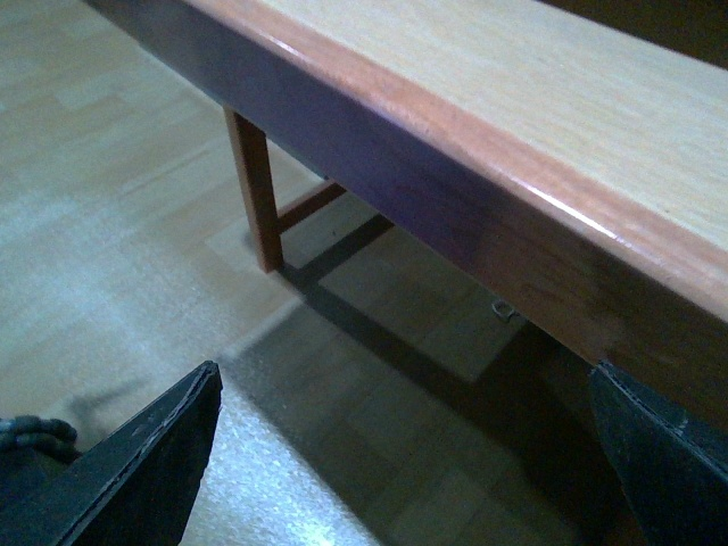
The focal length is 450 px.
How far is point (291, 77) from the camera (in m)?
0.171
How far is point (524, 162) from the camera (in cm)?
12.8
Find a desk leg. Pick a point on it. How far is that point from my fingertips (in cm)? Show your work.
Where the fingertips would meet: pixel (400, 380), depth ≈ 10.0 cm
Desk leg: pixel (248, 142), depth ≈ 74.0 cm
Forward = object depth − fingertip depth = 74.0 − 10.0 = 64.0 cm
Right of the fingertips ≈ -19.8 cm
Down from the fingertips ≈ -24.5 cm
Straight-line distance = √(forward² + right² + down²) = √(64.0² + (-19.8)² + (-24.5)²) = 71.3 cm
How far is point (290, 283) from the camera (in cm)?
99.1
